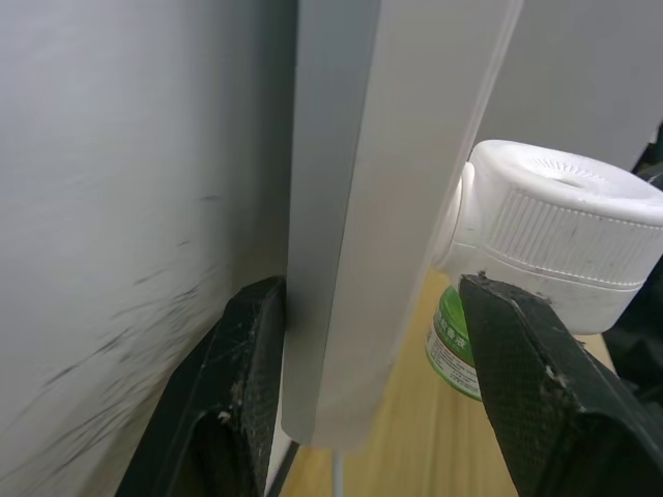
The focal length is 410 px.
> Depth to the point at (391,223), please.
Depth: 3.0 inches.
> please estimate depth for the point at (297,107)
2.7 inches from the camera.
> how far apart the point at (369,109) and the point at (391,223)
0.8 inches
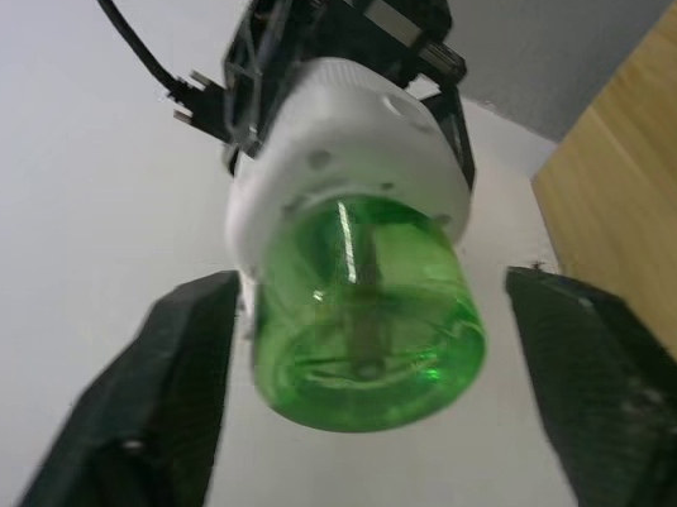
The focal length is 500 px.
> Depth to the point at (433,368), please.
Depth: 3.6 inches.
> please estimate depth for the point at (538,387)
3.6 inches from the camera.
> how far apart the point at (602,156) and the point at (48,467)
19.1 inches
